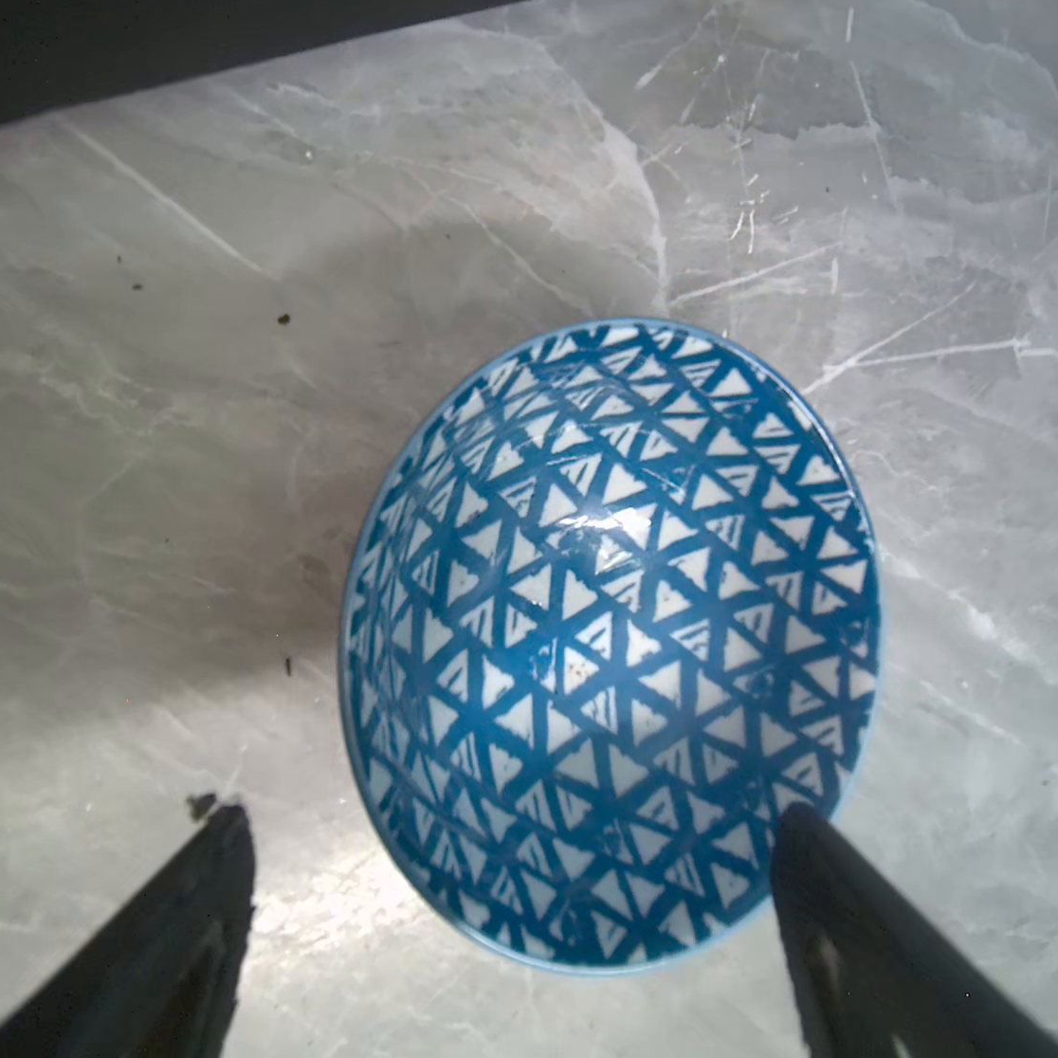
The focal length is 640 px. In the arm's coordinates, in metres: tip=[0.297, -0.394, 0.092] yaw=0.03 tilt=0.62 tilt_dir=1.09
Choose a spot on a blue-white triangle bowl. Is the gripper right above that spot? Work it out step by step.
Blue-white triangle bowl: pixel (612, 649)
Spot straight below the gripper: (440, 745)
Gap right in the image ≈ 0.051 m
Gap up in the image ≈ 0.012 m
Image right, in the arm's axes = (cos(yaw), sin(yaw)) = (cos(0.03), sin(0.03)) = (1.000, 0.030)
Image up, in the arm's axes = (-sin(yaw), cos(yaw)) = (-0.030, 1.000)
Move = gap right · image right + gap up · image up = 0.051 · (1.000, 0.030) + 0.012 · (-0.030, 1.000) = (0.051, 0.014) m
New position = tip + move = (0.297, -0.394) + (0.051, 0.014) = (0.348, -0.380) m
Length of the move = √(0.051² + 0.014²) = 0.053 m
Lined up (within 0.02 m)? 0.053 ≥ 0.02, so no
